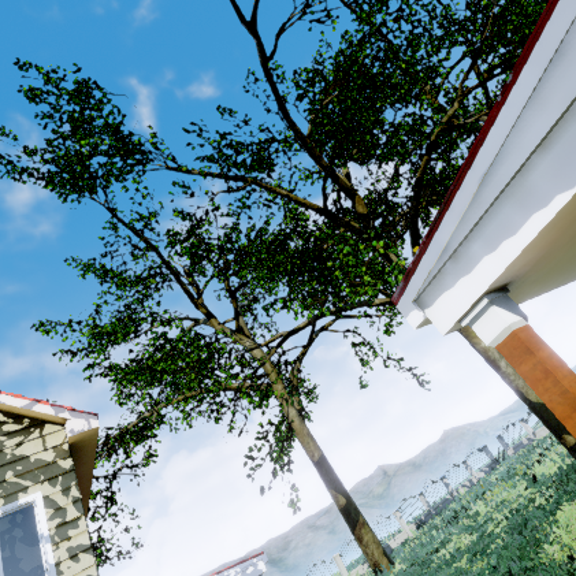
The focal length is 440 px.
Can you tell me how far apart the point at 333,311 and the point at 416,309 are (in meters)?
15.8

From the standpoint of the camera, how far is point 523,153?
1.61m

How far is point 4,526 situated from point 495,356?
13.8 metres

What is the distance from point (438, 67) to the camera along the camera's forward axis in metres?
12.8

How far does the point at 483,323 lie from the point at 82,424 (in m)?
8.09

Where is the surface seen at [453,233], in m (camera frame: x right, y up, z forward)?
(0.77, 0.26, 1.95)

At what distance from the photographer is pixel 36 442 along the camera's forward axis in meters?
8.21

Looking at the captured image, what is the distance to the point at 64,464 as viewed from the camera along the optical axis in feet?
26.7

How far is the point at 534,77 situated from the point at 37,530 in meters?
8.84

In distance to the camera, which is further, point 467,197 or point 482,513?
point 482,513

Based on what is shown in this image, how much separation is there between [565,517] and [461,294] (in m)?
11.9

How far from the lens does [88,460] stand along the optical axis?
30.6 ft

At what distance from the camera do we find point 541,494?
16.4 m

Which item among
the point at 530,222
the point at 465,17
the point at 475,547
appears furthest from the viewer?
the point at 465,17

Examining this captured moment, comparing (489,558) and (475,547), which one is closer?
(489,558)

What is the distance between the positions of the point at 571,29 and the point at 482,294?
1.08 metres

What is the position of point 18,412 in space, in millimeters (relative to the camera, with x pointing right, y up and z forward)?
(-4712, -2094, 8337)

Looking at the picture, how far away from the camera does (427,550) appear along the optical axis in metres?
22.7

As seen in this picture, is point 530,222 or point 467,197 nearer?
point 530,222

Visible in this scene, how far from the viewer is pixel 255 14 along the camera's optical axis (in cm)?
1364

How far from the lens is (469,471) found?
4046 cm

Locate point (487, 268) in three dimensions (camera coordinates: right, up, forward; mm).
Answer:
(877, 97, 1864)

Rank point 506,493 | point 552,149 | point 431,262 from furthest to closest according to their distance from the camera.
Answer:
point 506,493 > point 431,262 > point 552,149
